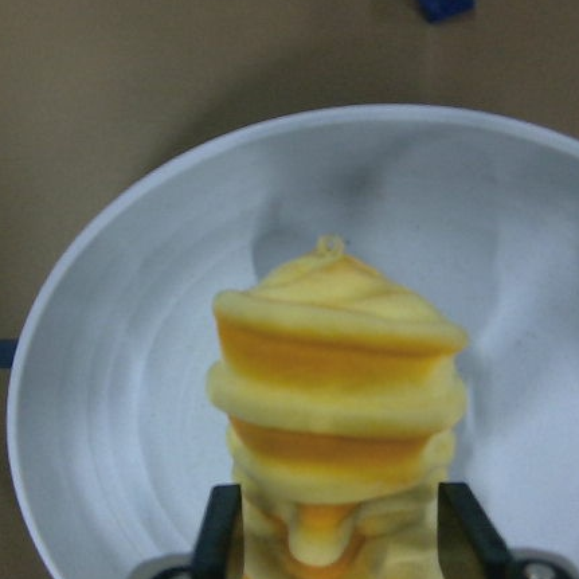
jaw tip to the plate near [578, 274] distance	8.7 centimetres
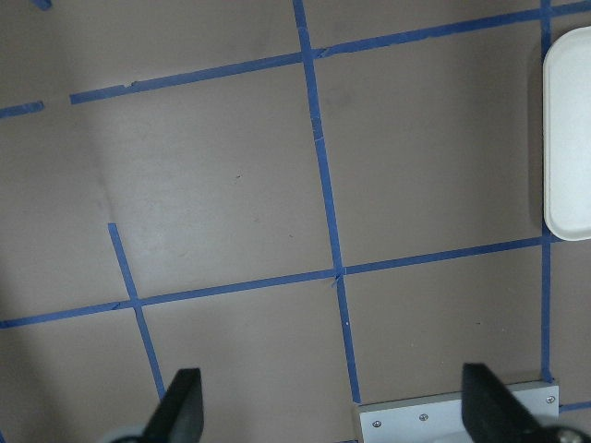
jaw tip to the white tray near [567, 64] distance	43.3 centimetres
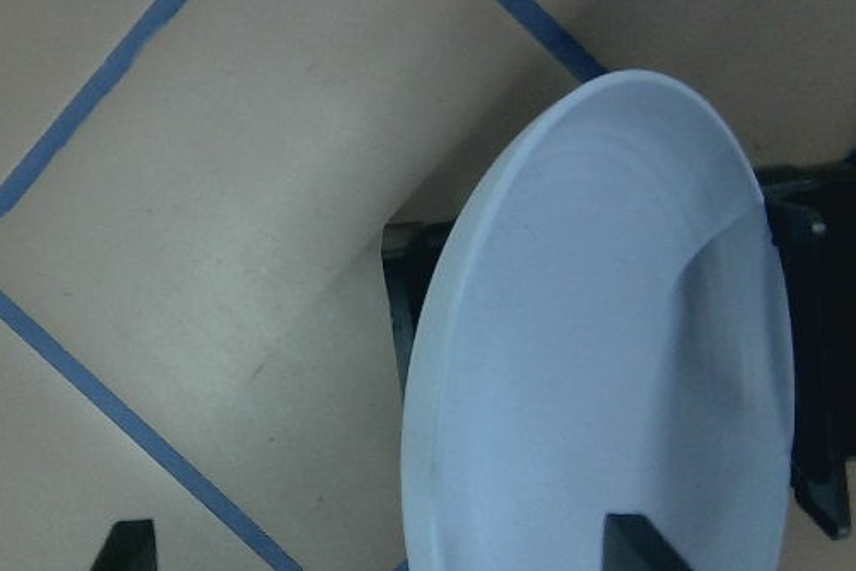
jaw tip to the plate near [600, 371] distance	11.7 centimetres
